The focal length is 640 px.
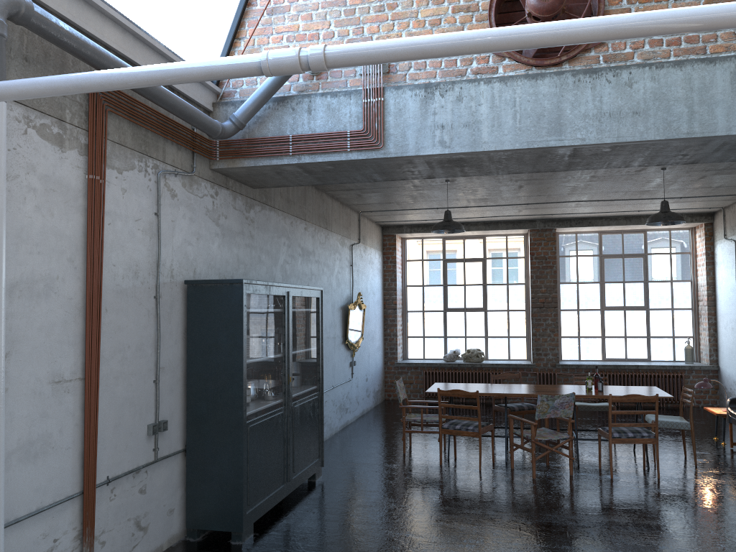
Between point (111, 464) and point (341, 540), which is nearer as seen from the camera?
point (111, 464)

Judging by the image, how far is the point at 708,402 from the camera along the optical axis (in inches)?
502

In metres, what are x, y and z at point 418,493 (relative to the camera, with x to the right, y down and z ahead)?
(0.55, 2.38, 6.97)

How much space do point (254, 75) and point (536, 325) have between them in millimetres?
11683

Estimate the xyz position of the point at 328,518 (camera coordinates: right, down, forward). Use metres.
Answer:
(-0.38, 2.34, 6.16)

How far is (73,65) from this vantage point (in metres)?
4.40

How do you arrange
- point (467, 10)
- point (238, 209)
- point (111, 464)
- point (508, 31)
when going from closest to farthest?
point (508, 31) < point (111, 464) < point (467, 10) < point (238, 209)

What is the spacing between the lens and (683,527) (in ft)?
19.1

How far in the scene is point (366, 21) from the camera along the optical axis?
613 cm

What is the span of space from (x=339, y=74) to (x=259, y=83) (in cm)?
83

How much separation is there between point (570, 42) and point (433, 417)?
23.8 feet

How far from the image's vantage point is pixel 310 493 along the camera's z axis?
7011 mm

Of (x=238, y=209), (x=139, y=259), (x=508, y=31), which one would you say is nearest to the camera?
(x=508, y=31)

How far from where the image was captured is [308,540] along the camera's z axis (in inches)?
219

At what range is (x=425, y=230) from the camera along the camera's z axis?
14140mm

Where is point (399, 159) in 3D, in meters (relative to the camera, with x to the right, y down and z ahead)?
(0.30, -1.10, 6.02)

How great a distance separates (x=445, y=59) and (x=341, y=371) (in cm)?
621

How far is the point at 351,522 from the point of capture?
19.8 ft

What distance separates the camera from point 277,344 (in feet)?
21.2

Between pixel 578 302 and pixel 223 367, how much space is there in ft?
34.1

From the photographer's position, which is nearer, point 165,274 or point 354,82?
point 165,274

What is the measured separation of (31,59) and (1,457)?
2.42 meters

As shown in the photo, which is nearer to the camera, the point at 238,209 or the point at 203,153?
the point at 203,153
